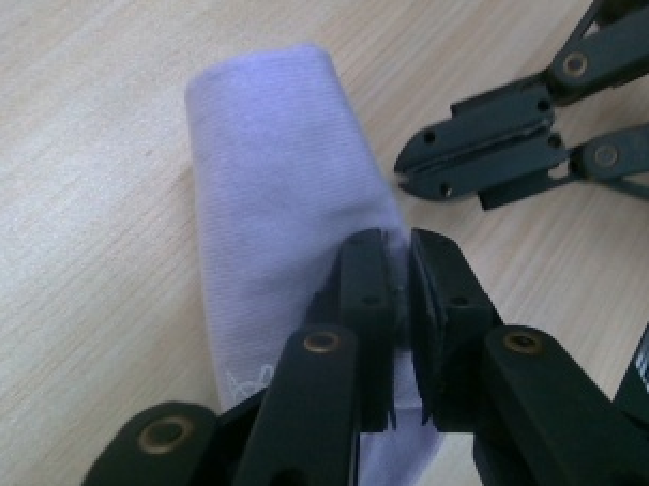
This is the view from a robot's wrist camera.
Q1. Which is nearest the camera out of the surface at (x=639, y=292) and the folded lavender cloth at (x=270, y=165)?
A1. the folded lavender cloth at (x=270, y=165)

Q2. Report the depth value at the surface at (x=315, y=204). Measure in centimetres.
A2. 8 centimetres

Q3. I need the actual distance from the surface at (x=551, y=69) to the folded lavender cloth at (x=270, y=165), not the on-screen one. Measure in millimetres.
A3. 73 millimetres

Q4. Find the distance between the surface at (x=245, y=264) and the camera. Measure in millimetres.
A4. 77 millimetres

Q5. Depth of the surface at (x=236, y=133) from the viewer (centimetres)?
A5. 7 centimetres

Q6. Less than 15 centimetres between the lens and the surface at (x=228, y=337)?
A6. yes

